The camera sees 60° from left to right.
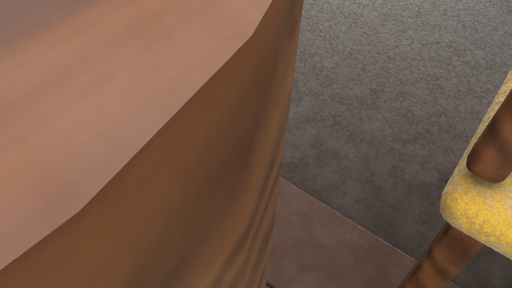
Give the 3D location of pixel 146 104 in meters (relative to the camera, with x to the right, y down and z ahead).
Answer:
(-0.022, -0.008, 0.087)

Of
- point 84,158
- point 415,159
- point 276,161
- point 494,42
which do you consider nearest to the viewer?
point 84,158

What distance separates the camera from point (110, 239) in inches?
3.37

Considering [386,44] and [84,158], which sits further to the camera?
[386,44]

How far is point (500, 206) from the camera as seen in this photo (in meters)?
0.38

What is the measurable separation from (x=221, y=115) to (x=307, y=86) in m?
1.01

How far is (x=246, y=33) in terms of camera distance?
103 millimetres

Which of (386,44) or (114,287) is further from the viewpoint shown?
(386,44)

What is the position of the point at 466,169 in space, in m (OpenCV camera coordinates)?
(0.193, 0.023, 0.406)

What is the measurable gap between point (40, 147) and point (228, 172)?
0.06 metres

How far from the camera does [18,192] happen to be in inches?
2.88

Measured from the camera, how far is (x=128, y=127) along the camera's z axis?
83mm

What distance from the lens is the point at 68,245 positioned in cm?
7.5

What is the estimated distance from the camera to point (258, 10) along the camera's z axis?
10.9 centimetres

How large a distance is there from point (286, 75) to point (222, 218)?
5.9 centimetres

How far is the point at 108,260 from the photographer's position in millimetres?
88

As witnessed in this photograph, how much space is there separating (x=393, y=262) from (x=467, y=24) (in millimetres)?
824

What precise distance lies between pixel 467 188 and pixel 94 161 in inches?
14.88

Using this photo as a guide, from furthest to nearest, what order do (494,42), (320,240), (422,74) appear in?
1. (494,42)
2. (422,74)
3. (320,240)

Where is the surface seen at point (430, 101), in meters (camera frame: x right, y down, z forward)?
(0.428, -0.104, 1.083)

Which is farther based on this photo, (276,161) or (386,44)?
(386,44)

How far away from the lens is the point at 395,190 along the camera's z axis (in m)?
0.92

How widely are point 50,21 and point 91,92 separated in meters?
0.02
